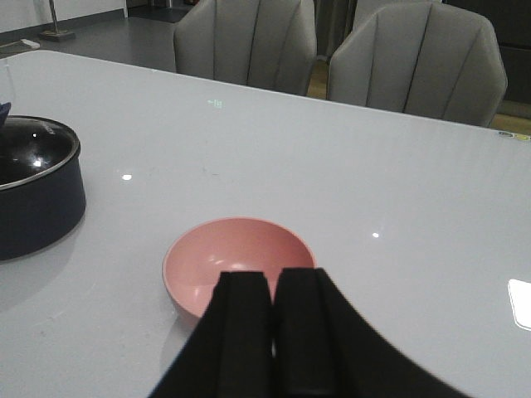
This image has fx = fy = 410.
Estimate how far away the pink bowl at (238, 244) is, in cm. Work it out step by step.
True size ≈ 13.6 cm
Edge pixels: (163, 280), (303, 242)
Size in the image = √((303 - 163)² + (280 - 242)²) = 145 px
Distance = focal length · true size / size in the image = 410 · 13.6 / 145 = 38.5 cm
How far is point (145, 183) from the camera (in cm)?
56.6
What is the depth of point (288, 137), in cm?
73.4
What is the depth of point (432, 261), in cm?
47.4
